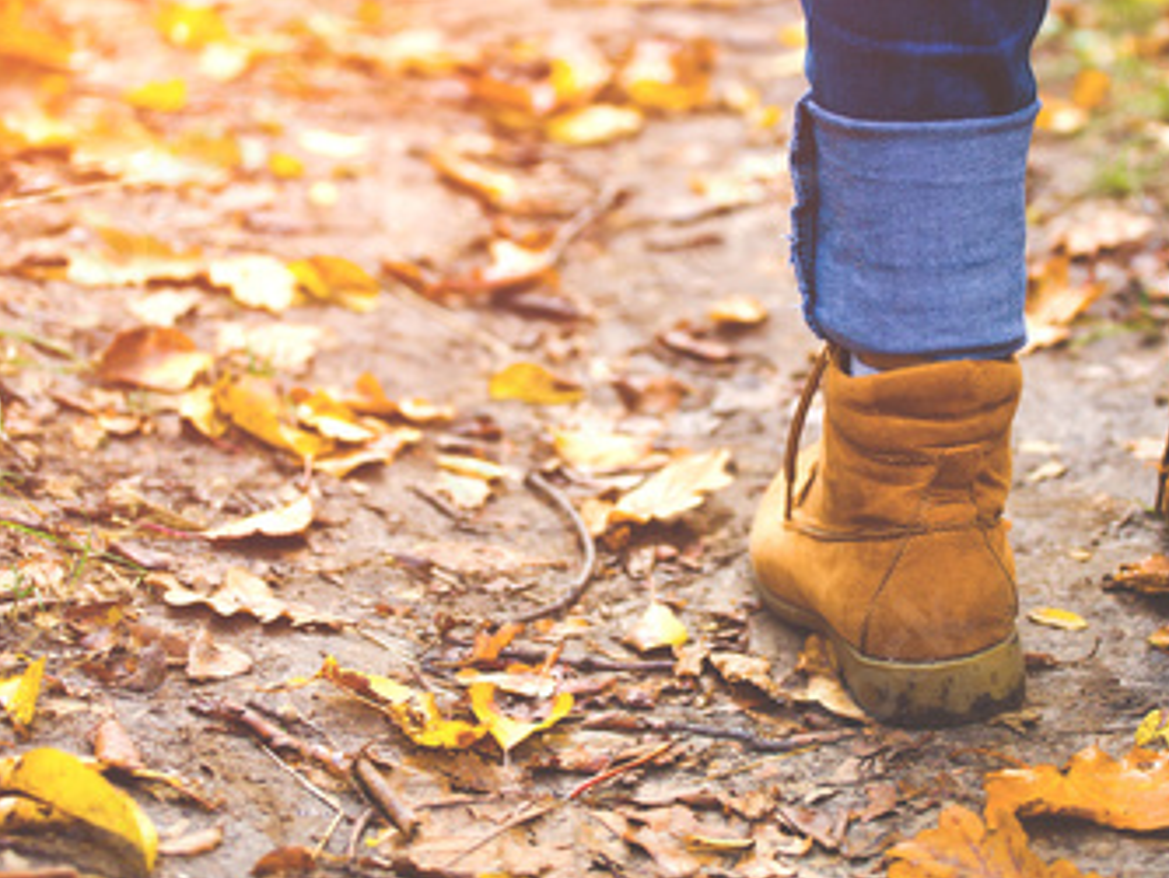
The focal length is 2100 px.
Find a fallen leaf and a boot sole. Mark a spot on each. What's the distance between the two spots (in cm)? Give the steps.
Fallen leaf: pixel (1111, 788), depth ≈ 80.6 cm
Boot sole: pixel (918, 676), depth ≈ 86.0 cm
Gap across the image ≈ 7.6 cm
Depth gap = 86.0 − 80.6 = 5.4 cm
Straight-line distance = √(gap across the image² + depth gap²) = √(7.6² + 5.4²) = 9.3 cm
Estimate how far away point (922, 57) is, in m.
0.79
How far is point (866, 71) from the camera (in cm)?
80.1
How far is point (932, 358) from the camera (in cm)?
83.1
